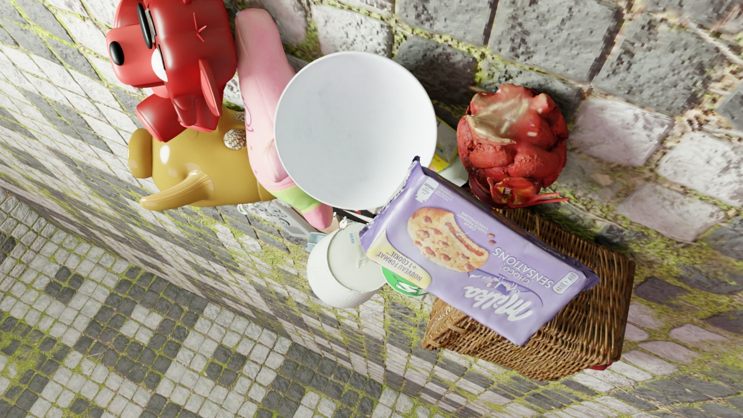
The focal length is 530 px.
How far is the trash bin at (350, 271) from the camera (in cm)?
84.2
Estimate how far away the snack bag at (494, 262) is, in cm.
48.0
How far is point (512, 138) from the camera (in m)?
0.412
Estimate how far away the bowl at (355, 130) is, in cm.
50.1
